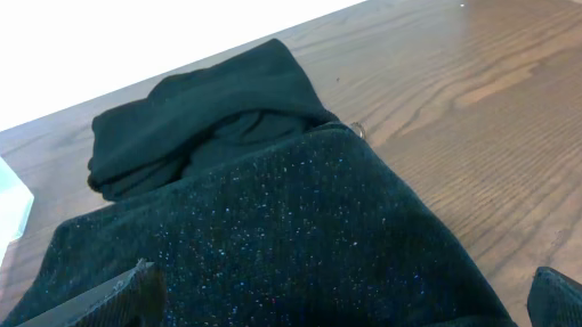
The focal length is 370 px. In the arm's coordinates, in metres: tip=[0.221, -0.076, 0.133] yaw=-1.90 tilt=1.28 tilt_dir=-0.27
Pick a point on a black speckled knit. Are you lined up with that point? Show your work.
Black speckled knit: pixel (269, 254)
Spot straight below the gripper: below the image
Gap right in the image: about -0.068 m
Gap up in the image: about 0.084 m
Image right, in the arm's axes = (cos(yaw), sin(yaw)) = (cos(-1.90), sin(-1.90)) = (-0.323, -0.946)
Image up, in the arm's axes = (-sin(yaw), cos(yaw)) = (0.946, -0.323)
Move = gap right * image right + gap up * image up = -0.068 * (-0.323, -0.946) + 0.084 * (0.946, -0.323) = (0.101, 0.037) m
New position = tip + move = (0.221, -0.076) + (0.101, 0.037) = (0.322, -0.039) m
Length of the move = sqrt(0.101^2 + 0.037^2) = 0.108 m
Lined up (within 0.02 m)? 0.108 >= 0.02, so no
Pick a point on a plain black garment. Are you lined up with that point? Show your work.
Plain black garment: pixel (201, 116)
Spot straight below the gripper: below the image
Gap right in the image: about -0.155 m
Gap up in the image: about 0.235 m
Image right, in the arm's axes = (cos(yaw), sin(yaw)) = (cos(-1.90), sin(-1.90)) = (-0.323, -0.946)
Image up, in the arm's axes = (-sin(yaw), cos(yaw)) = (0.946, -0.323)
Move = gap right * image right + gap up * image up = -0.155 * (-0.323, -0.946) + 0.235 * (0.946, -0.323) = (0.272, 0.071) m
New position = tip + move = (0.221, -0.076) + (0.272, 0.071) = (0.493, -0.005) m
Length of the move = sqrt(0.272^2 + 0.071^2) = 0.281 m
Lined up (within 0.02 m)? 0.281 >= 0.02, so no
